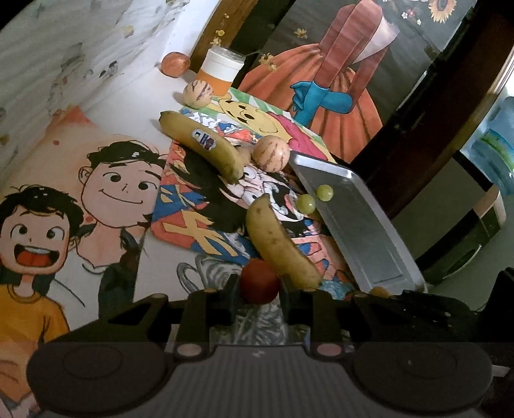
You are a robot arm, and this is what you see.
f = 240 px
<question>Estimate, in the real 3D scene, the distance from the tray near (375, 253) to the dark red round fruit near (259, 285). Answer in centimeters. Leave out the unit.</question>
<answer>26.8</answer>
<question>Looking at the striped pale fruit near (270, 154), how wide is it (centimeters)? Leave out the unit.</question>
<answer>5.0</answer>
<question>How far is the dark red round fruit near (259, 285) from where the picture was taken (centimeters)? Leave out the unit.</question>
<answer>13.9</answer>
